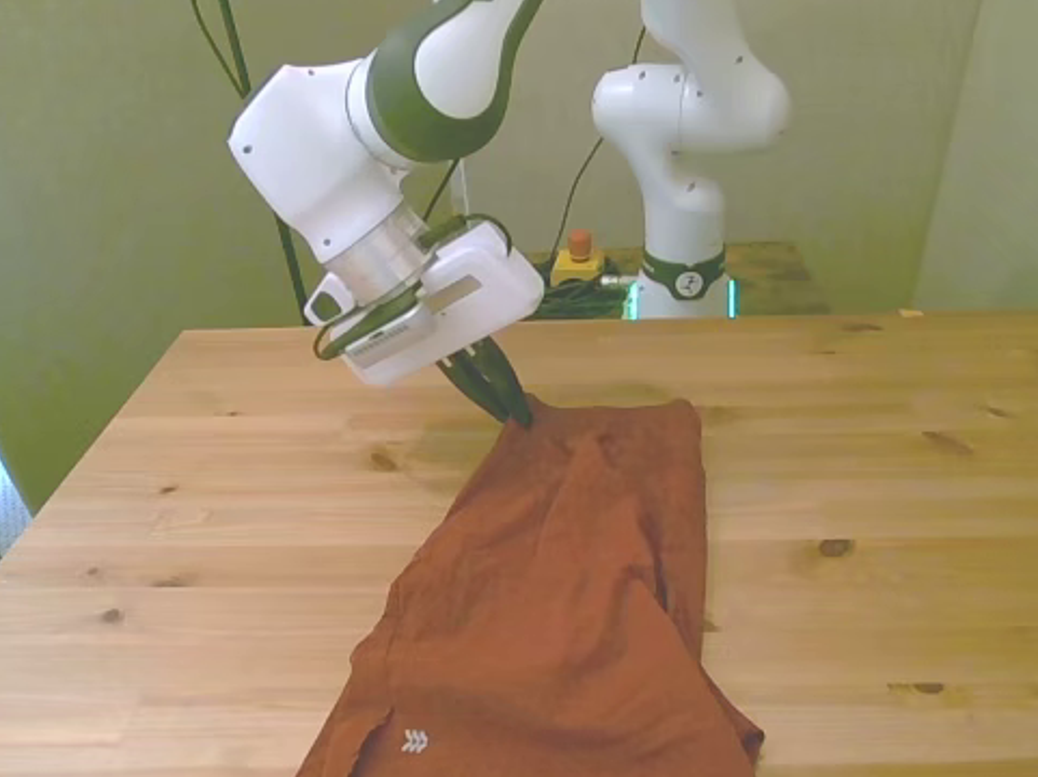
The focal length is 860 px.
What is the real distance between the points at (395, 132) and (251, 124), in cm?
11.1
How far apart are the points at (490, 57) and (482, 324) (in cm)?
20.6
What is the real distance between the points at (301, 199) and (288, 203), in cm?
1.2
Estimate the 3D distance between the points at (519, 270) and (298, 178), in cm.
17.7
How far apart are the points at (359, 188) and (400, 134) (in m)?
0.07
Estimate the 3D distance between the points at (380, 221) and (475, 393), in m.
0.17
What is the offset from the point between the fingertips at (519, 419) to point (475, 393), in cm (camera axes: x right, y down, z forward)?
-3.7, -2.4, -2.0
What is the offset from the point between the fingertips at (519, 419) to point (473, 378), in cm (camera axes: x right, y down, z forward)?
-3.8, -3.7, -2.8
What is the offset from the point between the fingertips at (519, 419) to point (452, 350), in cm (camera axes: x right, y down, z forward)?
-5.6, -6.1, -3.9
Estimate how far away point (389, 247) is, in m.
0.66
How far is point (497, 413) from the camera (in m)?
0.77
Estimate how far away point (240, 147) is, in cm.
62.8
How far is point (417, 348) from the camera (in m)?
0.73
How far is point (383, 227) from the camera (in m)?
0.66
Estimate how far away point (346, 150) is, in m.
0.64
